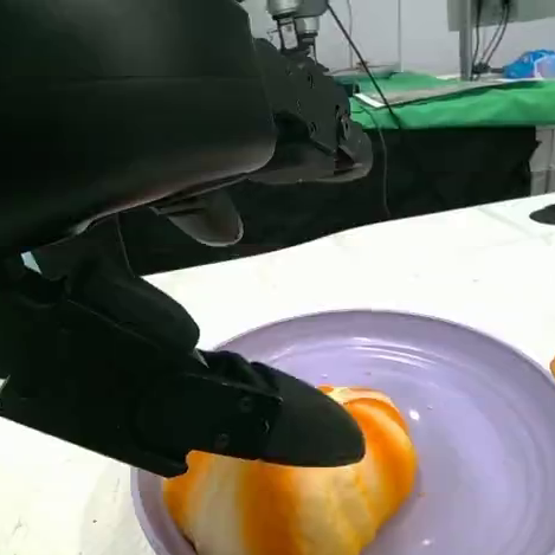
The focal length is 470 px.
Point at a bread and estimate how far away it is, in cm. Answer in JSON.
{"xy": [299, 496], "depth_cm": 15.3}
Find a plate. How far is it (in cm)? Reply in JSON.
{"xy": [489, 392], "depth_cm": 24.0}
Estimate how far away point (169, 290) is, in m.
0.448
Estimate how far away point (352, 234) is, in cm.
52.4
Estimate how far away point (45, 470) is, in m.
0.246
